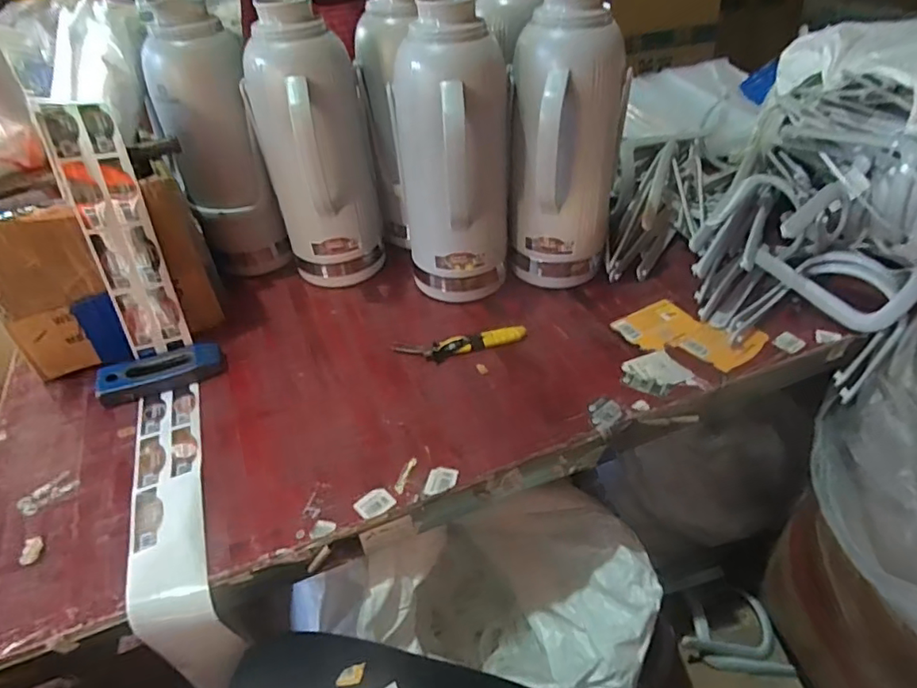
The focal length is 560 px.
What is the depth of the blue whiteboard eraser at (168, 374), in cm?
67.2
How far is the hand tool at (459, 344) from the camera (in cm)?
69.1
